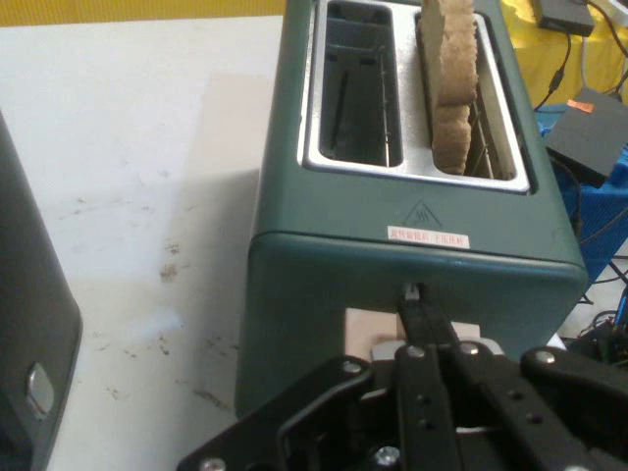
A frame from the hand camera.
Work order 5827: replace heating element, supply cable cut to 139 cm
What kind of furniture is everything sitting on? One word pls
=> Table
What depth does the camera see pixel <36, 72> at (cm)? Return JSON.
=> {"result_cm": 51.3}
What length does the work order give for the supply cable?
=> The supply cable is to be cut to 139 cm.
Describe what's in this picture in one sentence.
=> A black gripper is at the front of a dark green two-slot toaster that has a slice of bread in one slot, on a white surface with some brown marks.
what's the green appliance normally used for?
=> Toasting bread
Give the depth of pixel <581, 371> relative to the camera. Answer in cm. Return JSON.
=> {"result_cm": 13.1}
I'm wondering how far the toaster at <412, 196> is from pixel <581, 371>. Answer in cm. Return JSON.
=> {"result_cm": 11.4}
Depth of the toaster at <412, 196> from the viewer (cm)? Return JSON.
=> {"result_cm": 23.4}
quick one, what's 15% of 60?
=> 15% of 60 is 9.
